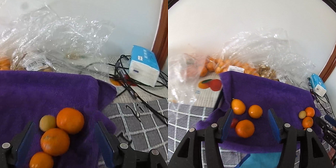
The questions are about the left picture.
Which is farther from the spot the photo was taken from, the pale yellowish fruit at pixel (x=47, y=122) or the blue tissue pack at pixel (x=144, y=65)? blue tissue pack
I'd like the distance from the camera to point (x=62, y=56). Measure in cm. Leave out the unit. 28.3
State how much farther from the camera point (x=124, y=28) is than point (x=132, y=85). Measure in cm. Leave out the unit. 6.9
Give me the range from the camera to point (x=33, y=15). Measure in cm. Leave out the unit. 25.8
How far are the blue tissue pack at pixel (x=144, y=65) and point (x=124, y=28) from each other? Measure in cm. Leave out the unit. 17.0
Q: distance between the pale yellowish fruit at pixel (x=47, y=122) and the big orange at pixel (x=70, y=120)? Measure in cm. Leave out the unit. 3.6
camera to the big orange at pixel (x=70, y=120) distance pls
Measure in cm. Leave out the unit. 15.2
please estimate depth for point (x=143, y=130)
Measure in cm. Leave out the unit. 18.7
